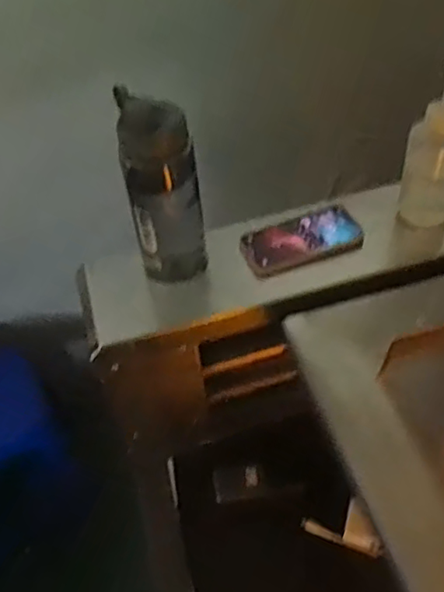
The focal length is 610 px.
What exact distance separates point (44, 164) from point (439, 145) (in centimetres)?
106.2

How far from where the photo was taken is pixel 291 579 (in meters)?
0.856

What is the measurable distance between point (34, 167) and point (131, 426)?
887mm

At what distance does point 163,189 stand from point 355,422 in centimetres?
33.9

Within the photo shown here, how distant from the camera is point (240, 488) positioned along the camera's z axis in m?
0.872

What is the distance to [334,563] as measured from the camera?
853 mm

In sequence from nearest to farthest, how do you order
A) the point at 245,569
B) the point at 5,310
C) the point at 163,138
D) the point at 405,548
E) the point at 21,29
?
the point at 405,548, the point at 163,138, the point at 245,569, the point at 21,29, the point at 5,310

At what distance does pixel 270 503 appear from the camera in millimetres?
874

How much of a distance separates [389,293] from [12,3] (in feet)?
3.352

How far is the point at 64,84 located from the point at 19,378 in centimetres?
74.3

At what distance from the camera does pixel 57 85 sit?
1.446m

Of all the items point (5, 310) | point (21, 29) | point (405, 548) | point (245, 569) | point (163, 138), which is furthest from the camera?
point (5, 310)

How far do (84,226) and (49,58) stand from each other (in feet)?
1.459

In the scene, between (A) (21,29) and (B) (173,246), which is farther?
(A) (21,29)

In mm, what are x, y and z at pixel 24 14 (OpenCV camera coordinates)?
(-430, -613, 1296)

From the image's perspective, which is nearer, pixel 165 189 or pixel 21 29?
pixel 165 189

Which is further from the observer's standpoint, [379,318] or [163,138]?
[379,318]

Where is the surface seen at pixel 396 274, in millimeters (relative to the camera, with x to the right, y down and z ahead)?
(228, -28, 797)

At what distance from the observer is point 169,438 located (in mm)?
912

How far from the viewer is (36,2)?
1300 mm

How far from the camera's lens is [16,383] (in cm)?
155.5

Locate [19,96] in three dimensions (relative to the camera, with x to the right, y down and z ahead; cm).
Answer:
(-47.5, -46.8, 140.6)

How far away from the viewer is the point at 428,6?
116.9 cm
